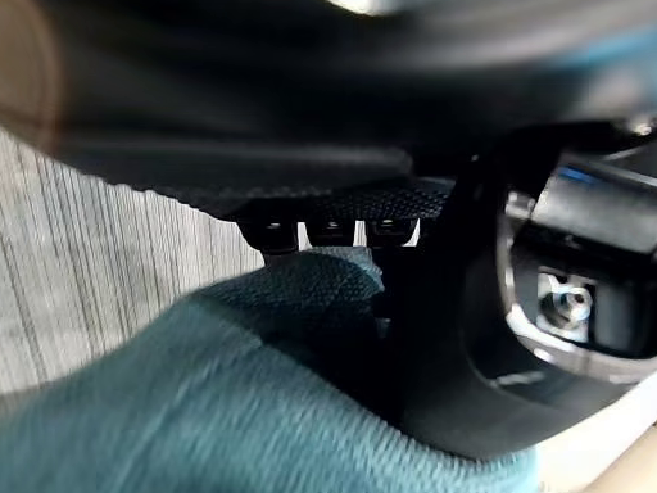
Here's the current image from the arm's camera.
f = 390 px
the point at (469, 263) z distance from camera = 58mm
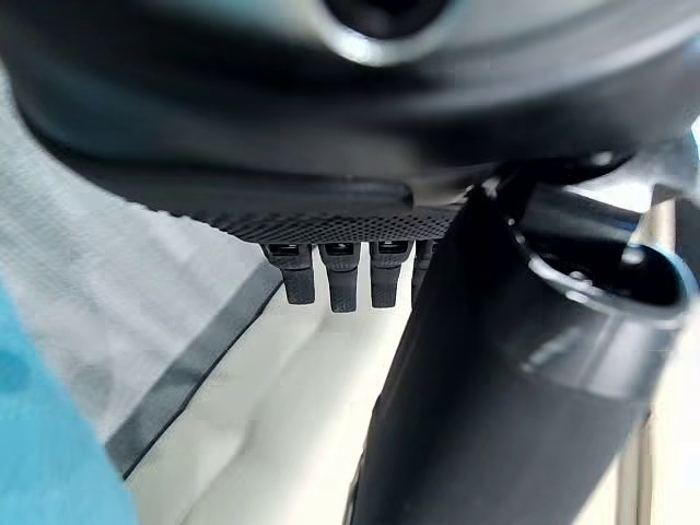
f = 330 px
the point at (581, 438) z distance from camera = 58mm
